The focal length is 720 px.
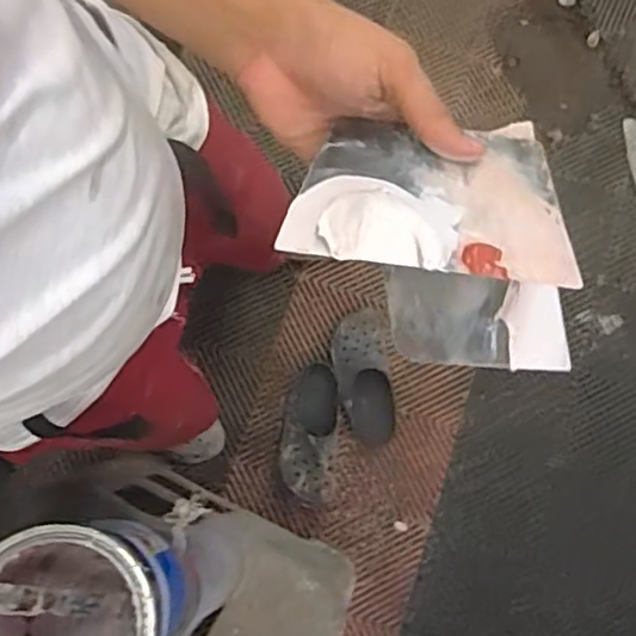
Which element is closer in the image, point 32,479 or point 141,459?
point 141,459

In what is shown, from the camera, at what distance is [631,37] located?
1619 millimetres

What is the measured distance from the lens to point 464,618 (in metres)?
1.388

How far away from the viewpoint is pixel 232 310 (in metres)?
1.503

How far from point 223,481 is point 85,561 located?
0.619 meters

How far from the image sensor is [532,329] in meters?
0.404

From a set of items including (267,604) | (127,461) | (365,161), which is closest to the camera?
(365,161)

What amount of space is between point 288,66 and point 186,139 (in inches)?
8.78

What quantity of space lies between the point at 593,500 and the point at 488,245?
4.139 ft

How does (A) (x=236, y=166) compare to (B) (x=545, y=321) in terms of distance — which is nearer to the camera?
(B) (x=545, y=321)

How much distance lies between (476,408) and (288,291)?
457mm

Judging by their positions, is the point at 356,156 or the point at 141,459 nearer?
the point at 356,156

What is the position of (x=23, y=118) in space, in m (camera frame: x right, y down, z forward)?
(-0.129, -0.087, 0.322)

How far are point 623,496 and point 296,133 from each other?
1.307 meters

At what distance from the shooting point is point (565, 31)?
1.659 m

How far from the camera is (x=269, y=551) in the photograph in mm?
1112

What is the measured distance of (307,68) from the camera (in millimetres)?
376

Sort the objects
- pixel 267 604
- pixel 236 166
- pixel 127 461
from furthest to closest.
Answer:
pixel 127 461 > pixel 267 604 > pixel 236 166

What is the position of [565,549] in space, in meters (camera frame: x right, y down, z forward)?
(0.499, 0.468, 1.423)

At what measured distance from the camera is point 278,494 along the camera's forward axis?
55.11 inches

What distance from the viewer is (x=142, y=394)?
2.216ft

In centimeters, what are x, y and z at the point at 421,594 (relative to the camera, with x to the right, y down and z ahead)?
(20.3, 54.3, 138.4)

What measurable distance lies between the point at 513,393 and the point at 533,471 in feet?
0.543
